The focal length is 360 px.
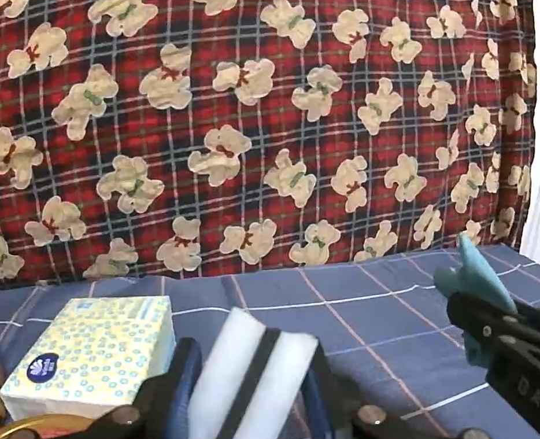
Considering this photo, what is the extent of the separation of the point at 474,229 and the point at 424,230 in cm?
13.6

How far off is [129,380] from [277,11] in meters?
0.42

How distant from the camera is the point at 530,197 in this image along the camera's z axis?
1.935 feet

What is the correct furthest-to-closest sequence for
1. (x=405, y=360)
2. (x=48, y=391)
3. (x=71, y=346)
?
(x=405, y=360)
(x=71, y=346)
(x=48, y=391)

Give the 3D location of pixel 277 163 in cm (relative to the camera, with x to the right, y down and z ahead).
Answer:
(0.9, -7.1, 44.7)

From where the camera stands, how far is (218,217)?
1.447ft

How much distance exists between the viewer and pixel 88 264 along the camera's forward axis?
399 millimetres

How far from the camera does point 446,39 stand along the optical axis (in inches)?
18.56

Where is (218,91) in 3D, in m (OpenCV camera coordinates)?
(-0.058, -0.150, 0.392)

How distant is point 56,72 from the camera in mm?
316

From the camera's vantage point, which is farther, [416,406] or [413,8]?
[413,8]

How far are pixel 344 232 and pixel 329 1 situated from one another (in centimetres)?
33.0

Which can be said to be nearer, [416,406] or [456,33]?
[416,406]

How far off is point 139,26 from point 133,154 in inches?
5.94

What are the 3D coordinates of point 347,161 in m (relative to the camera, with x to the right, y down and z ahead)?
(0.109, -0.082, 0.483)

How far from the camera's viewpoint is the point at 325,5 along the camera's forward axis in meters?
0.41

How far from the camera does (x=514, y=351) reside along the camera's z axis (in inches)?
3.76

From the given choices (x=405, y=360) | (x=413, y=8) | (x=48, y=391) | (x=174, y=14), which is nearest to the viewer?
(x=48, y=391)

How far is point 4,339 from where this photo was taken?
0.27 m

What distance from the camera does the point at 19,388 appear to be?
15.1 centimetres

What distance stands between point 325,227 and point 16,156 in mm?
416

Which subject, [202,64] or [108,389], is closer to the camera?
[108,389]

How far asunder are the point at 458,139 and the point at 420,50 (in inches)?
6.22
